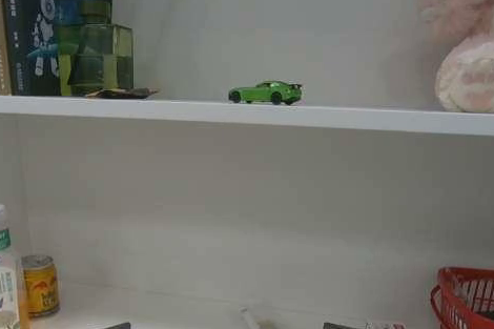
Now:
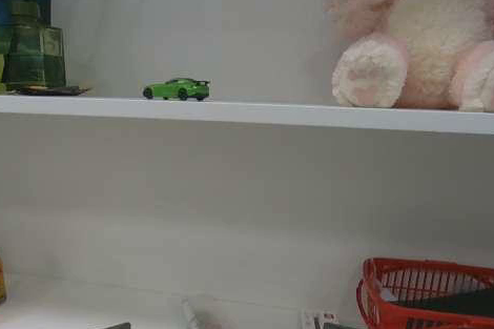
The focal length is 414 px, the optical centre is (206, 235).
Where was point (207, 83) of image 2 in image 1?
[300, 87]
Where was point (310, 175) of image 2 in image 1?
[381, 181]
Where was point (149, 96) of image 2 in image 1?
[236, 99]
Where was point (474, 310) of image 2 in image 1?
out of view
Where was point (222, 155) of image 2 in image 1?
[288, 160]
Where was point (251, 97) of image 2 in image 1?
[322, 100]
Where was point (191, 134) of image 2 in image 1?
[256, 138]
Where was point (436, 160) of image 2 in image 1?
out of view
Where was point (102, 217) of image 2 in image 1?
[157, 223]
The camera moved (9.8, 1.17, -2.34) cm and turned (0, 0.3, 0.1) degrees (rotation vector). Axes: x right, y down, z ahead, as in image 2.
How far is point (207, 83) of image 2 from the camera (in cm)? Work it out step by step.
Match in image 1: (300, 87)
Lens distortion: small
Without the rotation = (300, 87) rotated by (0, -0.3, -0.1) degrees = (297, 87)
Shift in x = 297 - 207 = 90 px
Pixels from centre = 297 - 206 = 91 px
Depth = (focal length * move right - pixels from centre * move ahead) / shift = (414 * 9.8 - 91 * (-2.34)) / 90 = (4057.2 - (-212.94)) / 90 = 4270.14 / 90 = 47.4 cm
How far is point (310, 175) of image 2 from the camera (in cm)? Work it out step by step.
Match in image 1: (381, 181)
Lens distortion: small
Without the rotation = (381, 181) rotated by (0, -0.3, -0.1) degrees = (378, 181)
Shift in x = 378 - 310 = 68 px
Pixels from centre = 378 - 206 = 172 px
Depth = (focal length * move right - pixels from centre * move ahead) / shift = (414 * 9.8 - 172 * (-2.34)) / 68 = (4057.2 - (-402.48)) / 68 = 4459.68 / 68 = 65.6 cm
